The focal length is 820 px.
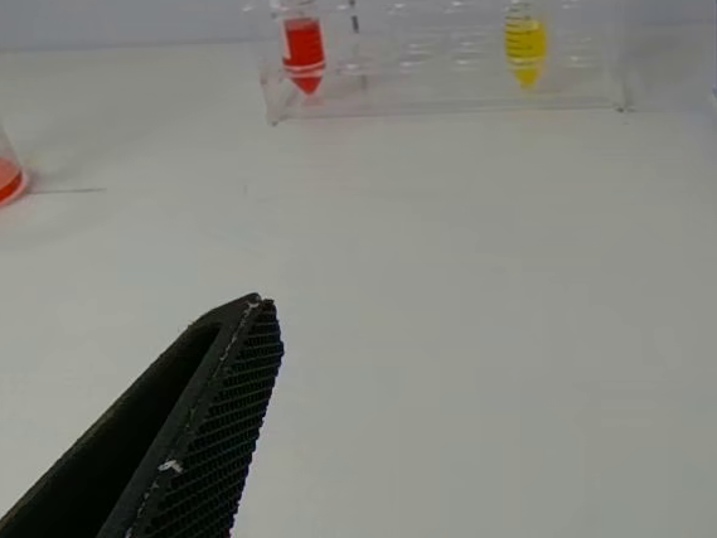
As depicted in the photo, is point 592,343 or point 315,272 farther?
point 315,272

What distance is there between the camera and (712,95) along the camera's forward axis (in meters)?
0.531

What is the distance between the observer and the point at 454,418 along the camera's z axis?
1.017 ft

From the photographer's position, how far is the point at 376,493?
28.6cm

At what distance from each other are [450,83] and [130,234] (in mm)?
227

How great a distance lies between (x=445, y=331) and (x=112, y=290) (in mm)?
169

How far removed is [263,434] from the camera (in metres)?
0.319

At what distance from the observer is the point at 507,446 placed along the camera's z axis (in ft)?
0.962

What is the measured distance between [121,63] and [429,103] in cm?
28.3

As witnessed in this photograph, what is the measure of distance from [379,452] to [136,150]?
13.13 inches

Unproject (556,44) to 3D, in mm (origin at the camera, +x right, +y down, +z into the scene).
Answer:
(129, -146, 533)

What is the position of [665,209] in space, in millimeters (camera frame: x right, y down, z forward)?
(162, -32, 417)

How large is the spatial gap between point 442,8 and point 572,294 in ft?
1.306

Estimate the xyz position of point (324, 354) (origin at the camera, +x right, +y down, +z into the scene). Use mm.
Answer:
(-13, 37, 357)

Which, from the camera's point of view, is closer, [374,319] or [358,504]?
[358,504]

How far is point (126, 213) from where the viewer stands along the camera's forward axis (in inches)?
19.52

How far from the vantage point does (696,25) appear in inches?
25.60

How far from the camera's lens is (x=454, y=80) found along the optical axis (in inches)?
21.96

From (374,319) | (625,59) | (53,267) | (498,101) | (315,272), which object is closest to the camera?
(374,319)

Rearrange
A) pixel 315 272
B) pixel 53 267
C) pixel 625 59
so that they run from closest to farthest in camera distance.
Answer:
pixel 315 272 < pixel 53 267 < pixel 625 59

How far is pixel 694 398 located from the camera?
29.6 cm

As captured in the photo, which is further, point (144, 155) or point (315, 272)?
point (144, 155)

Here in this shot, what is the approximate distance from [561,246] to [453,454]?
14.8 cm
